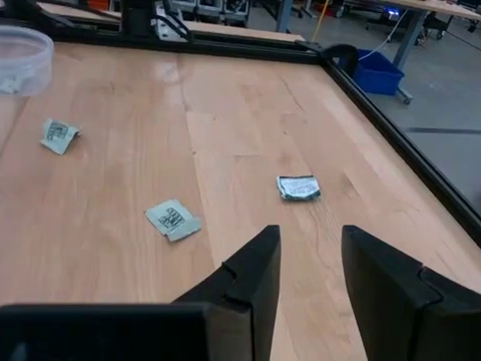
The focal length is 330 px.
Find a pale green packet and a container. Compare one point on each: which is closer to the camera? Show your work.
Pale green packet: at (170, 217), depth ~ 30.4 cm
Container: at (21, 75), depth ~ 38.4 cm
Compare the depths: 30.4 < 38.4
Answer: pale green packet
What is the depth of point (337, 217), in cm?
35.6
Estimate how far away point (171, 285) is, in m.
0.257
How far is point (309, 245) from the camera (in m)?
0.318
